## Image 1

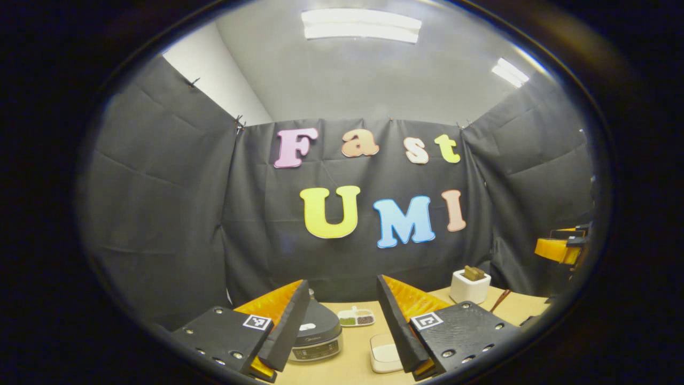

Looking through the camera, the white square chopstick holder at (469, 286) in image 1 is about 43.7 cm away.
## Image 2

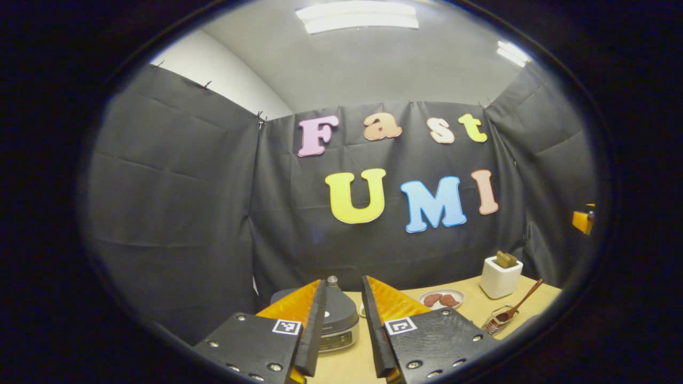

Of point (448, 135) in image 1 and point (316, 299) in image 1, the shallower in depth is point (316, 299) in image 1.
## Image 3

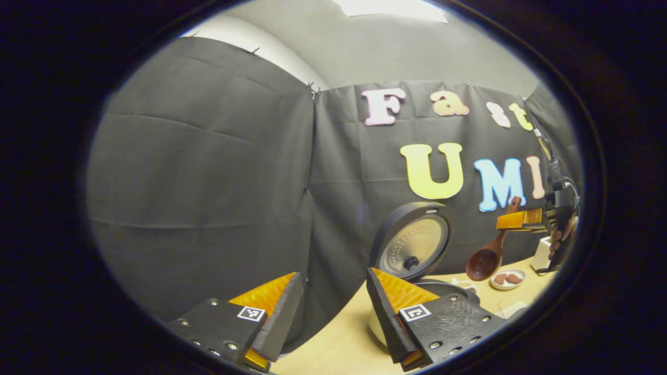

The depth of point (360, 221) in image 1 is 98.0 cm.
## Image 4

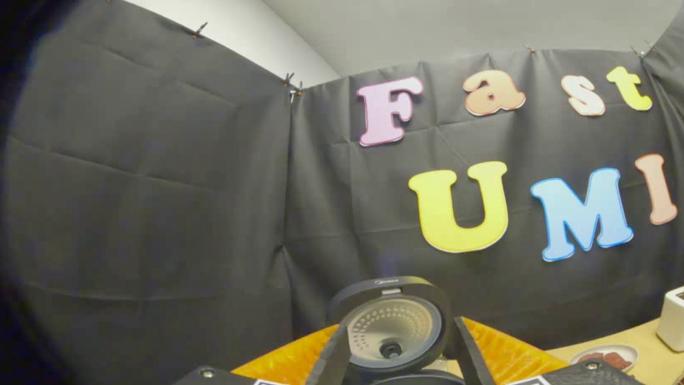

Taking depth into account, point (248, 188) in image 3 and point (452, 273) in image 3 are 115.3 cm apart.
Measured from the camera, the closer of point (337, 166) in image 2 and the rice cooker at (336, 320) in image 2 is the rice cooker at (336, 320) in image 2.
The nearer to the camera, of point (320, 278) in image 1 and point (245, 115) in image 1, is point (320, 278) in image 1.
